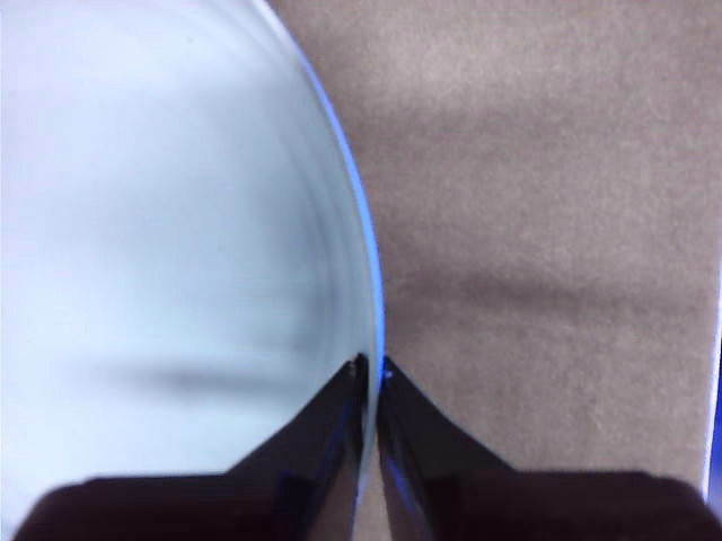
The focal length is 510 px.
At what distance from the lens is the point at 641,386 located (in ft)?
0.740

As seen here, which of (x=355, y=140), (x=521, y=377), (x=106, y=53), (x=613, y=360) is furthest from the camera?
(x=355, y=140)

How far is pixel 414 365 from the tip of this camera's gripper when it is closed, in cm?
15.2

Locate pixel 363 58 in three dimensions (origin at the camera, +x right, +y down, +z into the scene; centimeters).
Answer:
(-0.3, -12.2, 29.3)

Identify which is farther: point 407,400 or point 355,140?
point 355,140

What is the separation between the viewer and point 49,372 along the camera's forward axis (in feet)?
0.594

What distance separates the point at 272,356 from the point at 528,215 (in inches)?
5.70

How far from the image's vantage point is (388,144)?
0.287 metres

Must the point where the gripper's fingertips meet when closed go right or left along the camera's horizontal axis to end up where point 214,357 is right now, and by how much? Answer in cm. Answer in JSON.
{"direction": "left", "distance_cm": 5.2}

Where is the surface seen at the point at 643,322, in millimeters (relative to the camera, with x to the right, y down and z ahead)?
(119, 23, 224)

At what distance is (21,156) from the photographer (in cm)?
17.4

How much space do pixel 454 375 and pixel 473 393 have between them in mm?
13

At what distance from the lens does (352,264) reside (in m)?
0.167

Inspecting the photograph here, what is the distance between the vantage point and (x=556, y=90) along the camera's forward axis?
9.41 inches

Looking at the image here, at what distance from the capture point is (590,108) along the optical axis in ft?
0.761

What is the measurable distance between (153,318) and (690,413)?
21.7cm

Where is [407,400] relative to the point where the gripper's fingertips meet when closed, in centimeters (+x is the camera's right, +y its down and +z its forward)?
(0.8, -0.1, -2.9)

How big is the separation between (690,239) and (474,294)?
97 millimetres

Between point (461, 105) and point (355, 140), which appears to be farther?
point (355, 140)

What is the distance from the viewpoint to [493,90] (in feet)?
0.833

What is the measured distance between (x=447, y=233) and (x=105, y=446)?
0.593ft

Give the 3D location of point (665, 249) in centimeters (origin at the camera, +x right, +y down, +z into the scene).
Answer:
(12.6, -0.9, 22.0)

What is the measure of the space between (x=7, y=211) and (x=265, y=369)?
0.104 metres

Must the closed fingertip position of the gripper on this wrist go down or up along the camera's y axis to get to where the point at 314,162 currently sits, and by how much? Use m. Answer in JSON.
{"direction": "up", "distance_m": 0.062}

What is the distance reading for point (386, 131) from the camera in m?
0.288

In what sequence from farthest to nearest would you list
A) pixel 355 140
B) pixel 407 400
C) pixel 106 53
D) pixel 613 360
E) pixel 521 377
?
1. pixel 355 140
2. pixel 521 377
3. pixel 613 360
4. pixel 106 53
5. pixel 407 400

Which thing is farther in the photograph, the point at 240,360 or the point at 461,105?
the point at 461,105
